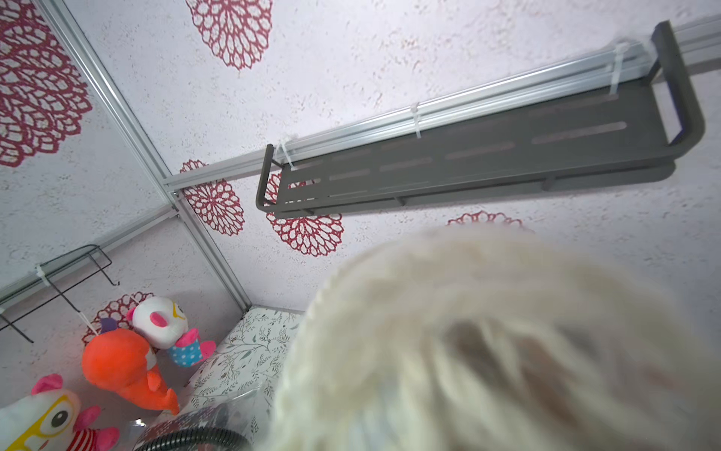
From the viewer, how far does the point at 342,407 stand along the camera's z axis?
67 mm

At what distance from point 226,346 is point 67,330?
1.075 ft

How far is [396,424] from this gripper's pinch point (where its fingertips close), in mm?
35

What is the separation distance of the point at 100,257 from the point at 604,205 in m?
0.942

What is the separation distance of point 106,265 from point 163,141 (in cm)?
29.2

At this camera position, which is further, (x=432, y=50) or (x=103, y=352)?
(x=103, y=352)

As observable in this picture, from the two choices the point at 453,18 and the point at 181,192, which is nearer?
the point at 453,18

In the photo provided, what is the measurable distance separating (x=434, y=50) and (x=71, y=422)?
32.89 inches

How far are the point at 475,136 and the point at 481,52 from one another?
0.097 meters

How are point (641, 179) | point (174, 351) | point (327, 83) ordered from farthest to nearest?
point (174, 351) → point (327, 83) → point (641, 179)

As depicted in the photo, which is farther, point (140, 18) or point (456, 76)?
point (140, 18)

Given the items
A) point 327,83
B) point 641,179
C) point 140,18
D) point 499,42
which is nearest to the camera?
point 641,179

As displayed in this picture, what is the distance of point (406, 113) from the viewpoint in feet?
1.155

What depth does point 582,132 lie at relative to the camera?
0.255 m

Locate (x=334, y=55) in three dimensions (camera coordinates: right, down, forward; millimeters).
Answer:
(-33, -232, 379)

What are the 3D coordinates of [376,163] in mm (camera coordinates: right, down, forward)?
(28, -78, 366)

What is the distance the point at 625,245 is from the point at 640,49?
24.0 centimetres

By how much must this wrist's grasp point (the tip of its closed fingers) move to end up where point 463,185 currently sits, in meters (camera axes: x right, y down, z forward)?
(0.122, -0.090, 0.195)

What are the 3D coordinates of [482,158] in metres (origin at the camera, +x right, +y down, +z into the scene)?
(0.148, -0.069, 0.297)

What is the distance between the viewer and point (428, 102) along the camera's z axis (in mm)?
340

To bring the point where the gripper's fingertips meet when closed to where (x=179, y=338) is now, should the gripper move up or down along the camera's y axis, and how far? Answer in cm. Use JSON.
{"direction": "down", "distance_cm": 21.3}

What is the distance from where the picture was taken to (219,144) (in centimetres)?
55.4

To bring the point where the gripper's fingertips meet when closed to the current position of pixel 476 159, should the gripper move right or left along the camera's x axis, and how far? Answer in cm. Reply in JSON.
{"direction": "right", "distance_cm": 14.1}

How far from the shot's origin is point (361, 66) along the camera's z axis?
372mm

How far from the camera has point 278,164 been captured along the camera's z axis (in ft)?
1.511

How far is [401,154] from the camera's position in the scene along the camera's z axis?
352 mm

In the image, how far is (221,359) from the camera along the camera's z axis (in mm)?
687
